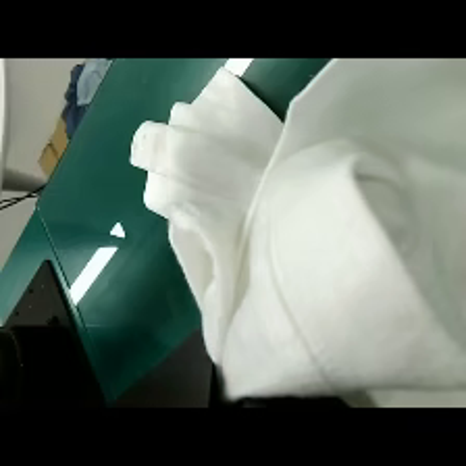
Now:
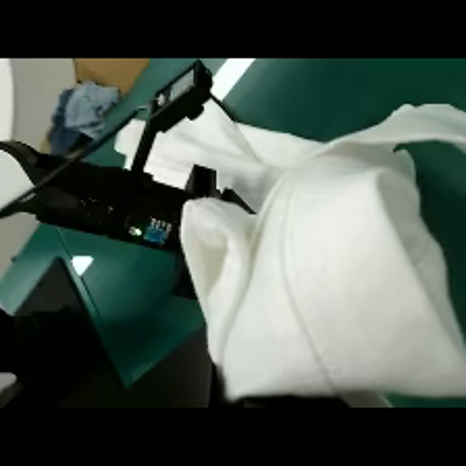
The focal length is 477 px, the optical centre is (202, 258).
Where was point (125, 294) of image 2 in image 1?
[112, 308]
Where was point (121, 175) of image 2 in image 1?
moved
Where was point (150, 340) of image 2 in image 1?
[138, 362]
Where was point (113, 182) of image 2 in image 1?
moved
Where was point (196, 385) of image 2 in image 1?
on the gripper
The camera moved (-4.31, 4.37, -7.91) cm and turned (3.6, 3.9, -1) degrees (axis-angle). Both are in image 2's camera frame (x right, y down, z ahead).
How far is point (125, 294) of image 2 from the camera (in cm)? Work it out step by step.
Same point in image 1: (112, 308)
Lens distortion: small
With the camera's turn undone = (112, 308) rotated by (-3.6, -3.9, 1) degrees = (76, 338)
Disparity in x = 76 - 125 = -49 px
Pixels from centre = 76 - 202 = -126 px
Depth = (focal length * move right - pixels from centre * move ahead) / disparity = (477 * (-4.31) - (-126) * (-7.91)) / (-49) = (-2055.87 - 996.66) / (-49) = -3052.53 / (-49) = 62.3 cm
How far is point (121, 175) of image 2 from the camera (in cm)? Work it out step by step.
Same point in image 1: it moved, so can't triangulate
Estimated depth ≈ 37.9 cm
